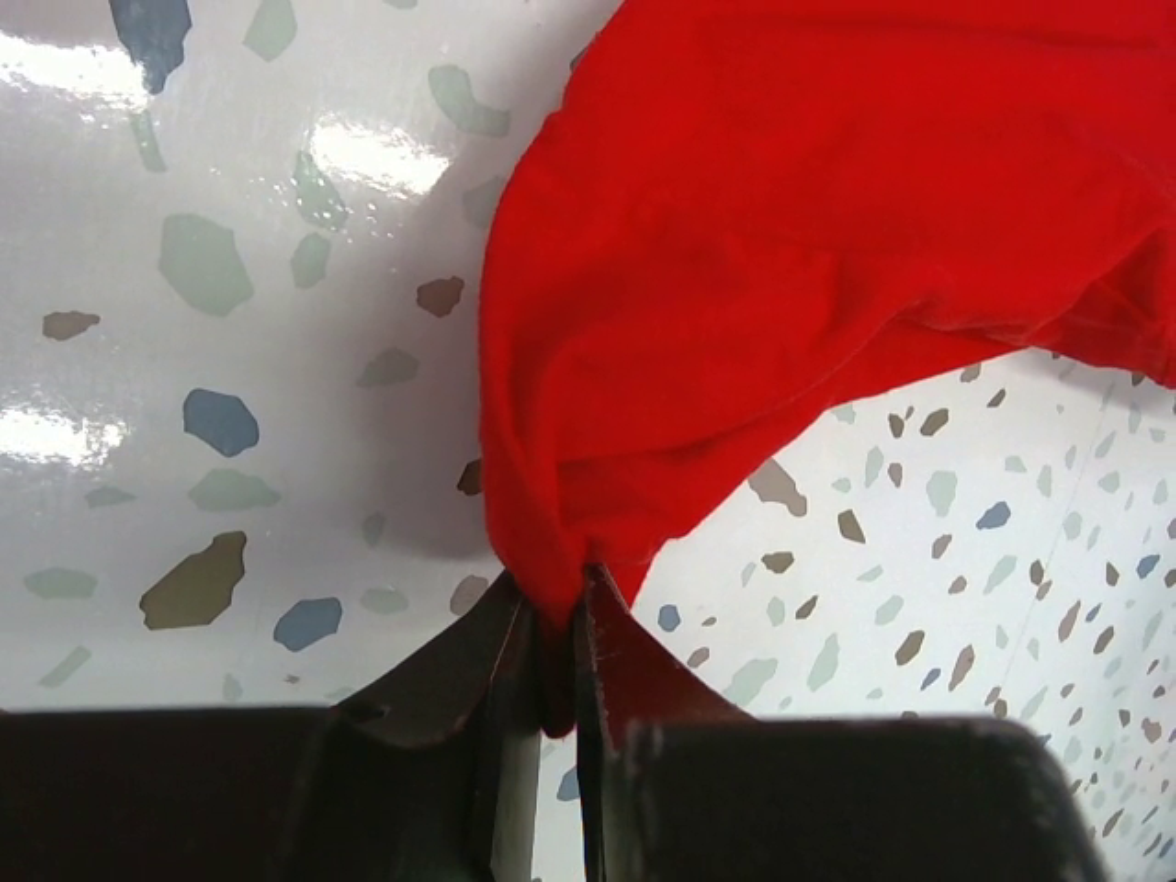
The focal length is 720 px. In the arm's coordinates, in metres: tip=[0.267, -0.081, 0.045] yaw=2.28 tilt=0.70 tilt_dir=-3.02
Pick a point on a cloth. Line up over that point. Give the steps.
Cloth: pixel (785, 210)
Going straight down, the gripper lands at: (502, 507)
Offset right in the image ≈ 0.072 m
Offset up in the image ≈ 0.073 m
Image right, in the arm's axes = (cos(yaw), sin(yaw)) = (cos(2.28), sin(2.28)) = (-0.651, 0.759)
Image up, in the arm's axes = (-sin(yaw), cos(yaw)) = (-0.759, -0.651)
Move = offset right × image right + offset up × image up = 0.072 × (-0.651, 0.759) + 0.073 × (-0.759, -0.651) = (-0.102, 0.007) m
New position = tip + move = (0.267, -0.081) + (-0.102, 0.007) = (0.165, -0.074) m
Length of the move = √((-0.102)² + 0.007²) = 0.102 m
Lined up to begin with (within 0.02 m)? 0.102 ≥ 0.02, so no
